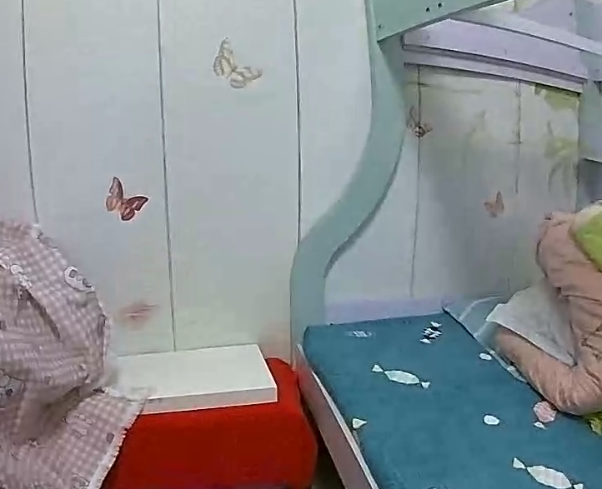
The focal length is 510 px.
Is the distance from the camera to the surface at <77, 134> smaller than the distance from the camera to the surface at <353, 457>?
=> No
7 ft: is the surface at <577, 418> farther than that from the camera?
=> No
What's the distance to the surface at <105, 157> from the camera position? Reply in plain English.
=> Depth: 4.7 ft.
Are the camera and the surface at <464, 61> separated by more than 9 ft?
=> No
